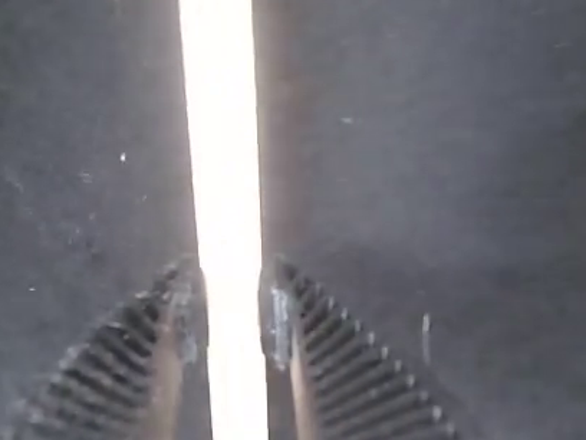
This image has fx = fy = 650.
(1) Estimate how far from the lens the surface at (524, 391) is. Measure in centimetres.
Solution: 17.3
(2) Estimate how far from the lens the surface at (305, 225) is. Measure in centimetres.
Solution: 14.8
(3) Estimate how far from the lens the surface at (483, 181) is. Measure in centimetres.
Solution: 14.9
